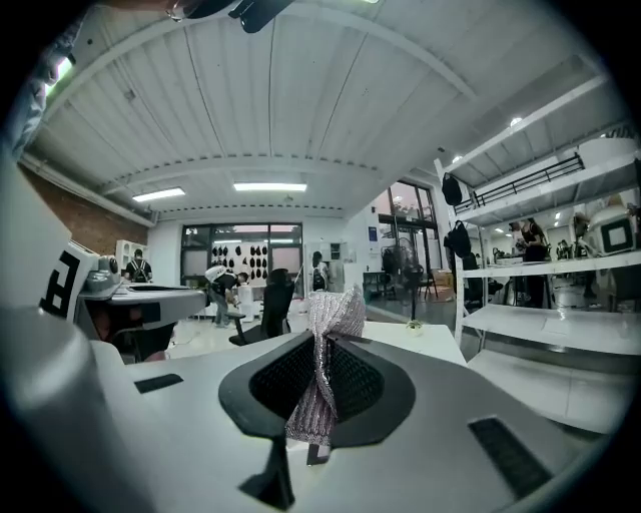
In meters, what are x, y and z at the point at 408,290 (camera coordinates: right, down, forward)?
(0.977, 0.358, 1.567)

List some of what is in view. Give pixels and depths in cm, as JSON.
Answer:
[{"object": "scrubber", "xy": [321, 385], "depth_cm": 9.5}]

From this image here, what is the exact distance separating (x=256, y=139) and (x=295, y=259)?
9.571ft

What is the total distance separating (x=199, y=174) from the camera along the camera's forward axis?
204.1 cm

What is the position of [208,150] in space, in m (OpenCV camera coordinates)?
(-1.641, -1.561, 1.590)

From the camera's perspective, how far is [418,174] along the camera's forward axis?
462.7cm

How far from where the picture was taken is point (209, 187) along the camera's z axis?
249.2cm

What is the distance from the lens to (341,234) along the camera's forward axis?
164.46 inches

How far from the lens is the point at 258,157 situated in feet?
6.402

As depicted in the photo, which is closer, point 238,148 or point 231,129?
point 231,129

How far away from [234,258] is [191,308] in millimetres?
4168

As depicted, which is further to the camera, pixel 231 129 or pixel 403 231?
pixel 403 231

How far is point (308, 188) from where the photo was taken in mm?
3035

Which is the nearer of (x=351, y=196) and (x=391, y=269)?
(x=351, y=196)

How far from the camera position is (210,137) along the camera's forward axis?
1.380 meters

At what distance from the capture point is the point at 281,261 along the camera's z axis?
3.964 meters

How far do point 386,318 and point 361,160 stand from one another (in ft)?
9.259

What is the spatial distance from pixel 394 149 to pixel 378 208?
2.781 metres
